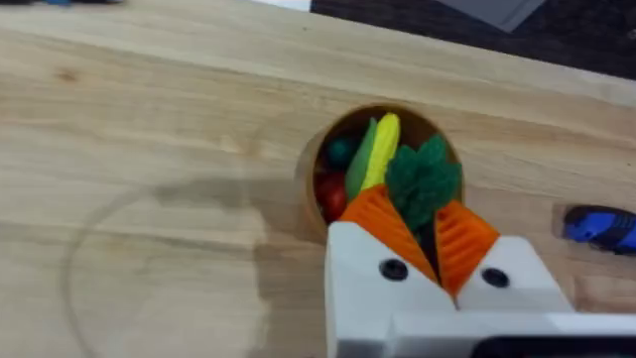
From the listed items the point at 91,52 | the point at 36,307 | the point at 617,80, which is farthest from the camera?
the point at 617,80

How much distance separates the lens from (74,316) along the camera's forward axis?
32.9 cm

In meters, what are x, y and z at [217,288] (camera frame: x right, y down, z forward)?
(-0.099, 0.108, 0.358)

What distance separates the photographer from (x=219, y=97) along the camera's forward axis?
394 mm

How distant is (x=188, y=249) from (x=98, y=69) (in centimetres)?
20.7

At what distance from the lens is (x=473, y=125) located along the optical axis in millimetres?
452

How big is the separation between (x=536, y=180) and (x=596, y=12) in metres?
1.622

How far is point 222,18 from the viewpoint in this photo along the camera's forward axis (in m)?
0.412

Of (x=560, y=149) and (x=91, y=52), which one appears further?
(x=560, y=149)

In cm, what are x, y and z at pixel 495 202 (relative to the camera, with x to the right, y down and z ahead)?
(21.1, 2.8, 43.9)

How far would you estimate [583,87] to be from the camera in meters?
0.499

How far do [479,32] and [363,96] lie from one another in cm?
128.6

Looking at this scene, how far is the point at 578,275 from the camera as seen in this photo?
444 millimetres

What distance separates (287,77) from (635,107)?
0.481m

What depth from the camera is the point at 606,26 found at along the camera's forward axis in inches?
62.59

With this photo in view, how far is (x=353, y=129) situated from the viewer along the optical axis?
34.6cm

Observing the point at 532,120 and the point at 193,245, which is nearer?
the point at 193,245

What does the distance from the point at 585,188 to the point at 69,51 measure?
0.617 m

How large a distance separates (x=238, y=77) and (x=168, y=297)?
0.781ft

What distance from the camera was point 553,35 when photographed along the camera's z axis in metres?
1.535

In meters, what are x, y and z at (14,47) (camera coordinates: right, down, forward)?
(-0.301, -0.130, 0.362)

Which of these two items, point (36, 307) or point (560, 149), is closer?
point (36, 307)

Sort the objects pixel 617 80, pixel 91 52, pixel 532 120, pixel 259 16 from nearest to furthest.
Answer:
pixel 91 52 → pixel 259 16 → pixel 532 120 → pixel 617 80
